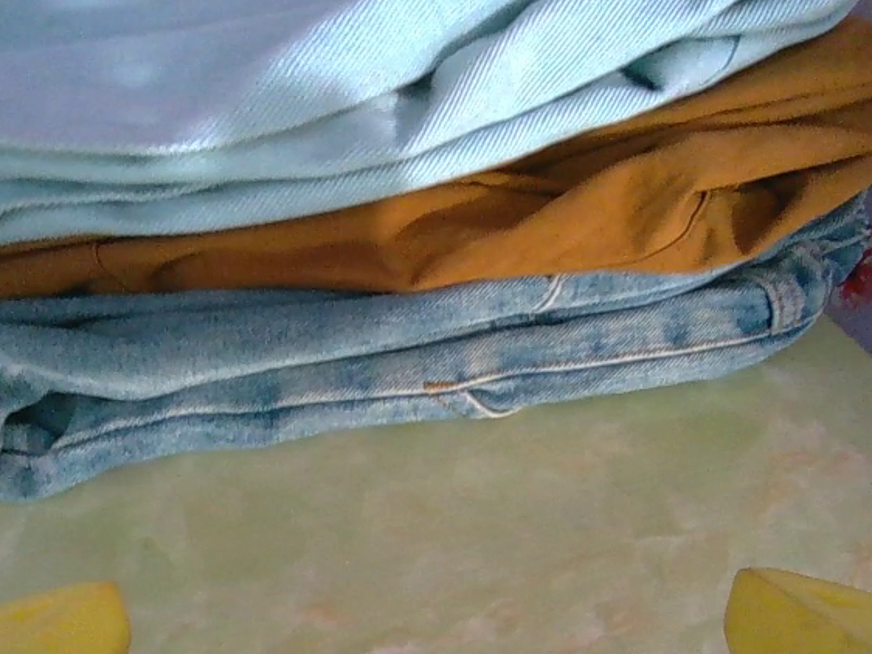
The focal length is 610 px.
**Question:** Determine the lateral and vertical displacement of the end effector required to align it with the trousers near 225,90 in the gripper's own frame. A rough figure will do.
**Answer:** Move 5 cm left and 7 cm up.

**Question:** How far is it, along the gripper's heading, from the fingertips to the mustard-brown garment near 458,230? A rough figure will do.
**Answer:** Around 12 cm forward.

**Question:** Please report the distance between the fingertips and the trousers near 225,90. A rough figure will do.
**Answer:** Roughly 13 cm.

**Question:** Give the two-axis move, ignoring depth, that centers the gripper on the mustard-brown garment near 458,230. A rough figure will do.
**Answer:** Jog 1 cm right and 3 cm up.

